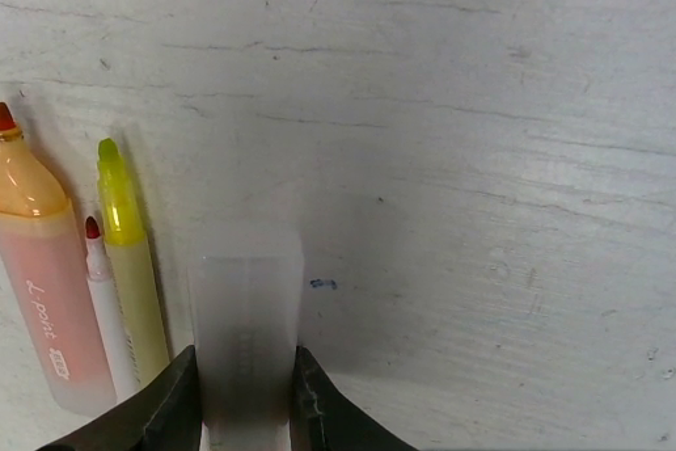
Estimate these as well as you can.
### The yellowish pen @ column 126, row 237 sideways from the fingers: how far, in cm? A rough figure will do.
left by 3

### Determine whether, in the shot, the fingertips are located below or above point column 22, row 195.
below

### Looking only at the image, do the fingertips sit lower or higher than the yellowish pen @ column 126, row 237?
lower

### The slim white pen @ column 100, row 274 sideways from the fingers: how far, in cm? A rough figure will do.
left by 4

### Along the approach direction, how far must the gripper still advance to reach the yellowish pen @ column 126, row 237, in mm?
12

